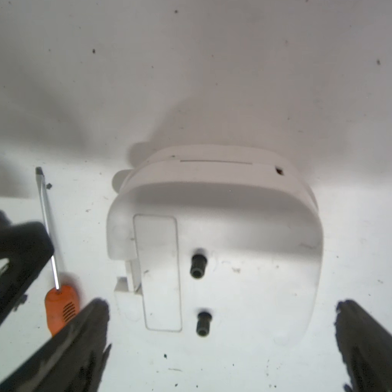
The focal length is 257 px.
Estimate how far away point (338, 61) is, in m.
0.112
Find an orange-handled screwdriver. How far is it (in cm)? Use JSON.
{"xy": [61, 309], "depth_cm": 15.7}
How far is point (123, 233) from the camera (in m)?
0.105
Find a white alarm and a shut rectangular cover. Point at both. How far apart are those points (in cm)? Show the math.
White alarm: at (214, 226), depth ≈ 10.0 cm
Shut rectangular cover: at (158, 273), depth ≈ 11.0 cm
Difference in the image plane ≈ 3.2 cm
Depth difference = 11.0 - 10.0 = 1.0 cm
Straight-line distance = √(difference in the image plane² + depth difference²) = √(3.2² + 1.0²) = 3.4 cm
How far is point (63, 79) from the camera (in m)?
0.121
